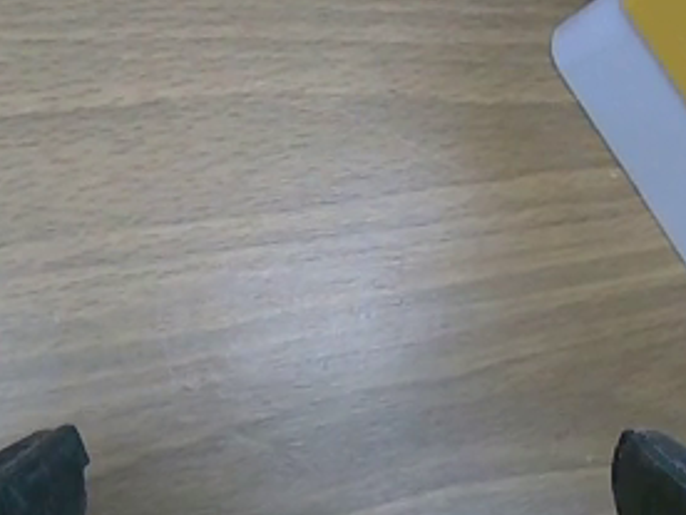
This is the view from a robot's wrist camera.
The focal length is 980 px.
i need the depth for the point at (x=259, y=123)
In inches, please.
8.7 in
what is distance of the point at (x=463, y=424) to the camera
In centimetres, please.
22.2 cm
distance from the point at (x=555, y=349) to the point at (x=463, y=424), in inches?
1.2 in
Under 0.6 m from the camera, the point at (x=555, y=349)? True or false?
true
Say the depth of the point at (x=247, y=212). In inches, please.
8.5 in
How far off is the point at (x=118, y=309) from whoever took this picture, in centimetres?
20.1 cm
